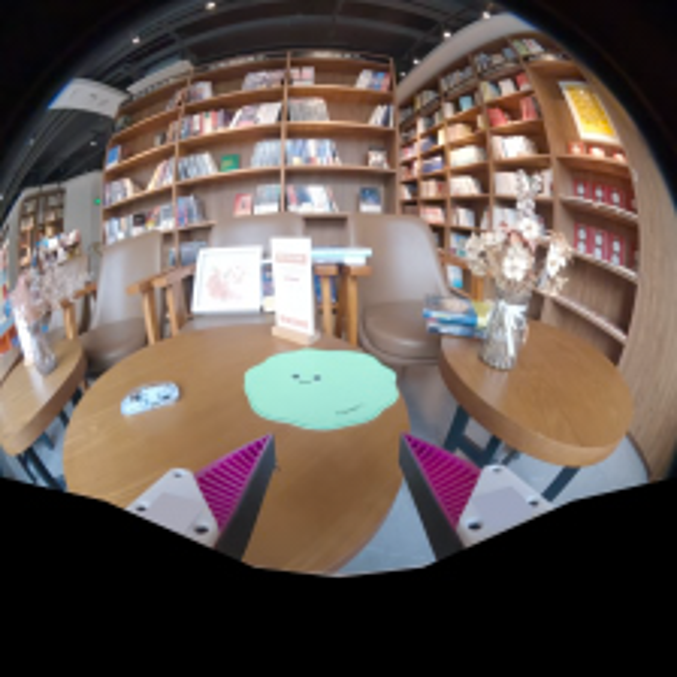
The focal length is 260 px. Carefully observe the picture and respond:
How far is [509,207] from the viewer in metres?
1.886

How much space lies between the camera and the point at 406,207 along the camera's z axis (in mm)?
4038

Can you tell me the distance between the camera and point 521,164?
4.704 ft

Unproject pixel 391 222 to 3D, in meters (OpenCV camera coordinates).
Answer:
(0.250, -0.549, 1.162)

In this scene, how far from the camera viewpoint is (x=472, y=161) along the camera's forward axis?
2018 mm

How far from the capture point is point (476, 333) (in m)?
0.587

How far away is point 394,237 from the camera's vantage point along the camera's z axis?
116.4cm

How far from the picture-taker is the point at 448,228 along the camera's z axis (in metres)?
2.913

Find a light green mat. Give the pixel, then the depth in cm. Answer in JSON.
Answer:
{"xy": [321, 388], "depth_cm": 41.3}

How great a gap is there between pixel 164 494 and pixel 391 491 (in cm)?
23.6

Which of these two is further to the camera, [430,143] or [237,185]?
[430,143]

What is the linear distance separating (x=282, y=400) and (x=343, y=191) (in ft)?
6.955

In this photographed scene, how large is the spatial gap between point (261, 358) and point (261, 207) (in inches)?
64.81

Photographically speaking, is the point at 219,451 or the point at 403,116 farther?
the point at 403,116

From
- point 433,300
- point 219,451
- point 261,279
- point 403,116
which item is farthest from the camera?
point 403,116

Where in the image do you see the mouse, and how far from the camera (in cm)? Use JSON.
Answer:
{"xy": [149, 397], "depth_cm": 33.5}

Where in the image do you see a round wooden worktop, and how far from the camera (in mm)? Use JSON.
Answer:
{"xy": [213, 430], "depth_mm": 315}

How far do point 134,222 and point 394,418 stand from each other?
2.458 m

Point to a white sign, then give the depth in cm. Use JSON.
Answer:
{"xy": [231, 282], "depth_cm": 102.1}

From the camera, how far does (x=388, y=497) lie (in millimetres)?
237

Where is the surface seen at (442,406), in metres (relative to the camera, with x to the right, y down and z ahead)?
(0.530, 0.352, 1.248)
